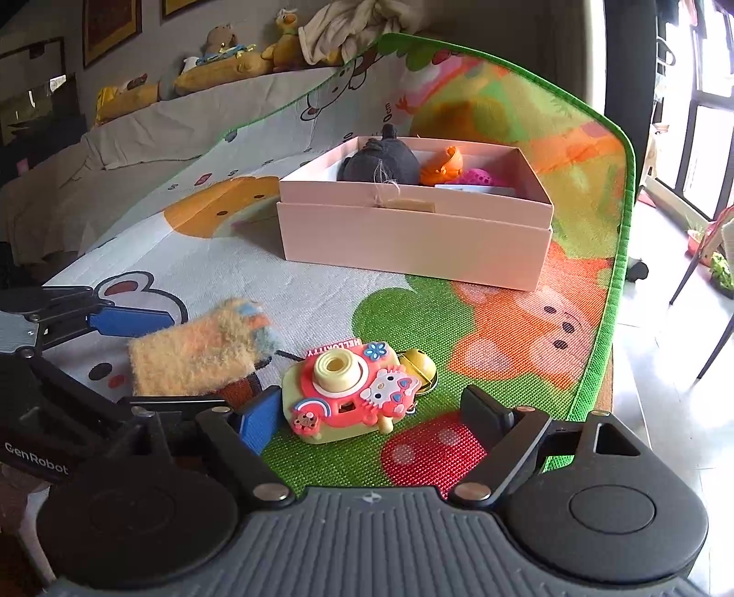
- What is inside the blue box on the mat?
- The box on the mat is pink, not blue, and it holds a dark grey item along with orange and magenta ones.
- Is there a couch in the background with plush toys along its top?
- Yes, plush toys sit along the top of the couch at the back left.
- How far back from the lens is the pink box at <413, 239>? Reply in plain English.
- In this image, the depth of the pink box at <413, 239> is roughly 229 millimetres.
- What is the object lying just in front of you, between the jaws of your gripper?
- A red and cream toy camera
